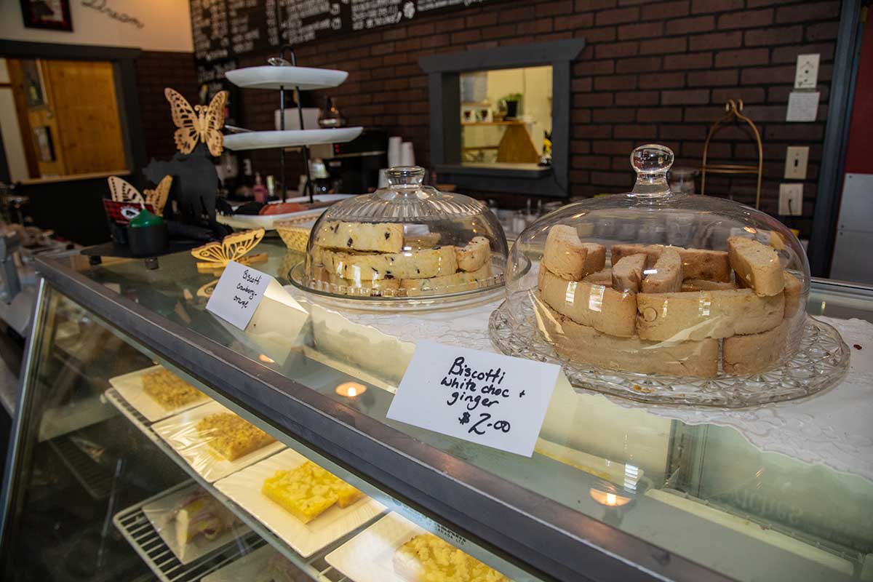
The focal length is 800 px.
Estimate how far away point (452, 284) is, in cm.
99.1
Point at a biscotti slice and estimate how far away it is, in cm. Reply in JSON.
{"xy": [628, 348], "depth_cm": 72.4}
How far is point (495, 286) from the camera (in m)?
1.011
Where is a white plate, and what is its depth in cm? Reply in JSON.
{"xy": [287, 521], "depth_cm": 100.9}
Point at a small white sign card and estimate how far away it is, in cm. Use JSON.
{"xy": [475, 395], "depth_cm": 69.3}
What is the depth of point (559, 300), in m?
0.777
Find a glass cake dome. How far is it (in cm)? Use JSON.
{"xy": [666, 298], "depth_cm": 70.6}
